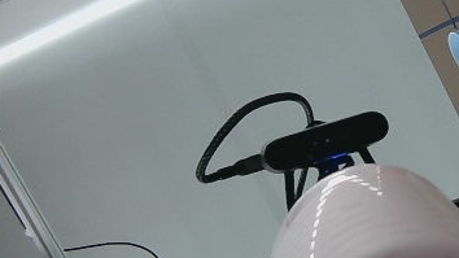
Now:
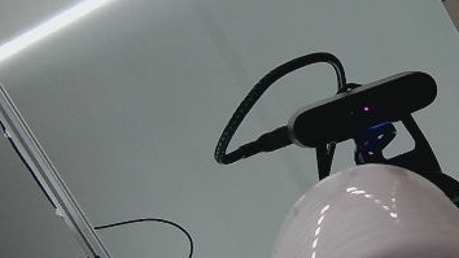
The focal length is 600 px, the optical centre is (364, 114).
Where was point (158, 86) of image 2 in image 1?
[136, 108]
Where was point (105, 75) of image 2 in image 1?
[83, 96]
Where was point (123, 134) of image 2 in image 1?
[98, 155]
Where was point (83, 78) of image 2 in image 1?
[60, 97]
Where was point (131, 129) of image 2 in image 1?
[106, 150]
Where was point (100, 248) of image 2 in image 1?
out of view
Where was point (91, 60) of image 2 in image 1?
[69, 80]
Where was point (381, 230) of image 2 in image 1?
moved
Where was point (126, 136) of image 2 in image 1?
[100, 158]
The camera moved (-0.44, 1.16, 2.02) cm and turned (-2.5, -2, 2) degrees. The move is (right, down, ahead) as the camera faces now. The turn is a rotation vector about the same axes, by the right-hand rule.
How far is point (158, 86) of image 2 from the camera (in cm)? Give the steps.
In image 1: (136, 108)
Lens distortion: small
With the camera's turn undone = (136, 108) rotated by (2.5, 2, -2) degrees = (159, 90)
Disparity in y = 90 - 86 = 4 px, too small to triangulate
Depth by eye ~ 219.8 cm
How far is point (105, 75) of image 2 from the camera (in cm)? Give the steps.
In image 1: (83, 96)
Lens distortion: small
With the camera's turn undone = (83, 96) rotated by (2.5, 2, -2) degrees = (107, 80)
Disparity in y = 80 - 75 = 5 px, too small to triangulate
Depth by eye ~ 216.8 cm
